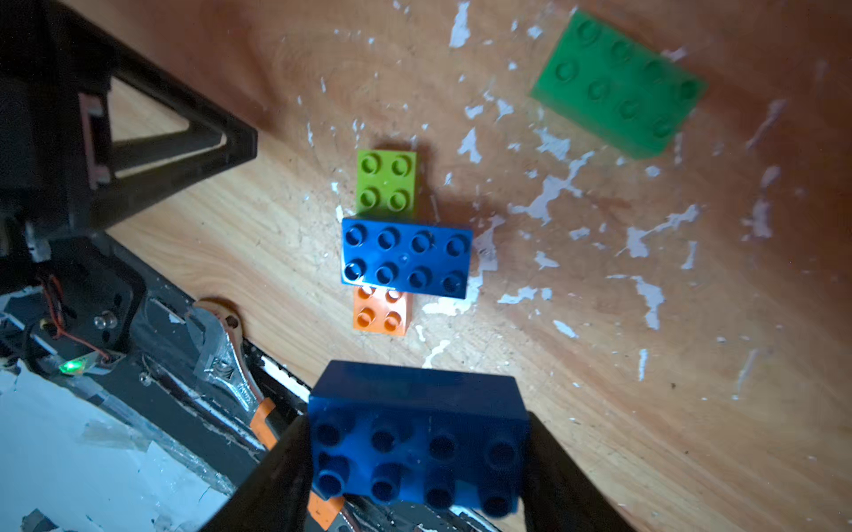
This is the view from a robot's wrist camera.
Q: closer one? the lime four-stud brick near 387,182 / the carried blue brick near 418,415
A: the carried blue brick
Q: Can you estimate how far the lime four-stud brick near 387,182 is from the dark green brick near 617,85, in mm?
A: My estimate is 113 millimeters.
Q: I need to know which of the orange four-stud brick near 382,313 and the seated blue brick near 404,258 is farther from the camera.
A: Probably the orange four-stud brick.
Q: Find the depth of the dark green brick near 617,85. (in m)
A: The dark green brick near 617,85 sits about 0.131 meters away.
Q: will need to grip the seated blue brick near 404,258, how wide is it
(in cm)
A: Close to 3.1 centimeters.
